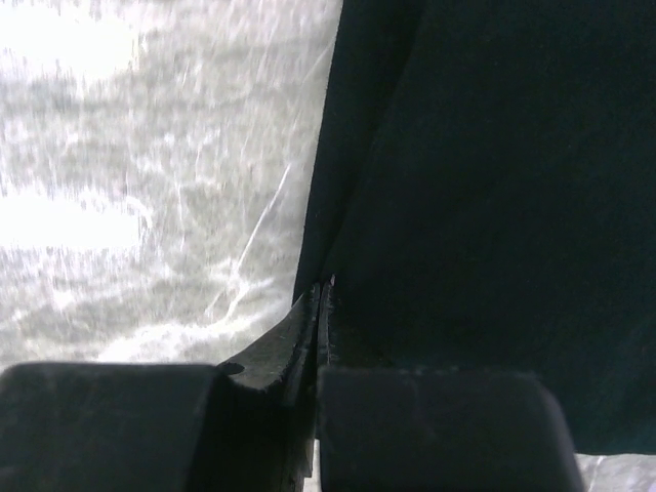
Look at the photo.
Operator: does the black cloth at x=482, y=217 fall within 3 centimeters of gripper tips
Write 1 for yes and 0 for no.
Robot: 0
